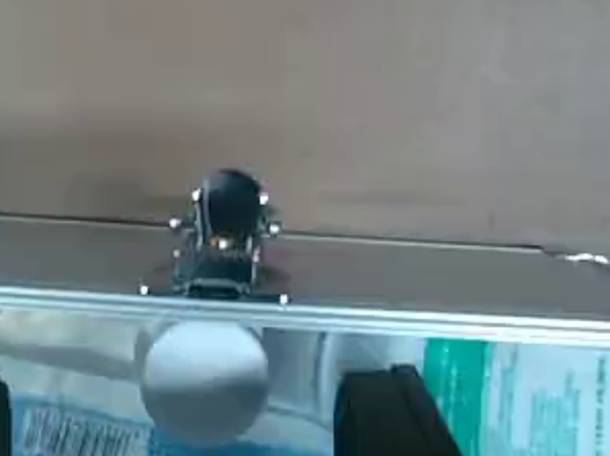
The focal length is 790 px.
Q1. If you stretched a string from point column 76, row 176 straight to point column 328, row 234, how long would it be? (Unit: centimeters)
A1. Best guess: 9 centimetres.

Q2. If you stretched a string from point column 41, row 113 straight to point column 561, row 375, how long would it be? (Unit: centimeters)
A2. Best guess: 19 centimetres.

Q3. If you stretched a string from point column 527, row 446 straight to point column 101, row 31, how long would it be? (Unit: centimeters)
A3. Best guess: 19 centimetres.

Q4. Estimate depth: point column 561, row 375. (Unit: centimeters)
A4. Somewhere near 19 centimetres.

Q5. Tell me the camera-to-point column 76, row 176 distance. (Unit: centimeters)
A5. 29 centimetres, roughly.

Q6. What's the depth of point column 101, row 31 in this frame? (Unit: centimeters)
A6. Its depth is about 28 centimetres.

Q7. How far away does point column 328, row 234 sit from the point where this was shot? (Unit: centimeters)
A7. 29 centimetres.

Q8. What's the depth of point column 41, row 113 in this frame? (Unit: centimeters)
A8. I'd say 28 centimetres.

